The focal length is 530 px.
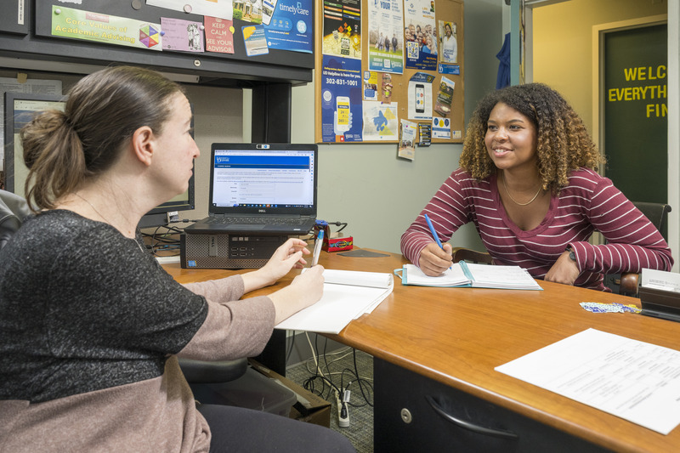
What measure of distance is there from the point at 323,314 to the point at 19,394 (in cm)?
55

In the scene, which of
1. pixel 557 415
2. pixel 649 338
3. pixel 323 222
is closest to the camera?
pixel 557 415

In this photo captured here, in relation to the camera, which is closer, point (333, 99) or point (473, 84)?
point (333, 99)

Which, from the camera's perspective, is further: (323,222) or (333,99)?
(333,99)

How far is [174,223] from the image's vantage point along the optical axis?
81.3 inches

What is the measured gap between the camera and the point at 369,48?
269cm

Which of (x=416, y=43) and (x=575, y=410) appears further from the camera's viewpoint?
(x=416, y=43)

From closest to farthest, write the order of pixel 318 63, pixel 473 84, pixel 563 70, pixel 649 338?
1. pixel 649 338
2. pixel 318 63
3. pixel 473 84
4. pixel 563 70

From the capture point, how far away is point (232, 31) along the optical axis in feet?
5.77

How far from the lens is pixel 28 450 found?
2.31 feet

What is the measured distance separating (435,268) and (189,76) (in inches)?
45.3

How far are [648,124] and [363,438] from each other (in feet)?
10.3

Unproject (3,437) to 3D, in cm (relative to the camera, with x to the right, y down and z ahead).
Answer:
(-45, 28, 71)

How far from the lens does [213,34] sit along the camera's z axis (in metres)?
1.72

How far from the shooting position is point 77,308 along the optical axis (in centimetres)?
70

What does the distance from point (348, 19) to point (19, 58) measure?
1.52 meters

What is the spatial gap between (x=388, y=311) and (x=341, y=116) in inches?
64.8

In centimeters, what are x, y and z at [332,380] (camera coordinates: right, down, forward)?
(-3, 72, 250)

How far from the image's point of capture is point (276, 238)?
4.99 ft

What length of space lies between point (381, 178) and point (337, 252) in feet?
3.56

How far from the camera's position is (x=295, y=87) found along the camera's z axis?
8.03ft

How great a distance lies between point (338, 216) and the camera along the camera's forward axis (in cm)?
272

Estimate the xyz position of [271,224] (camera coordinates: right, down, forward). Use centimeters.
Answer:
(-21, -1, 162)
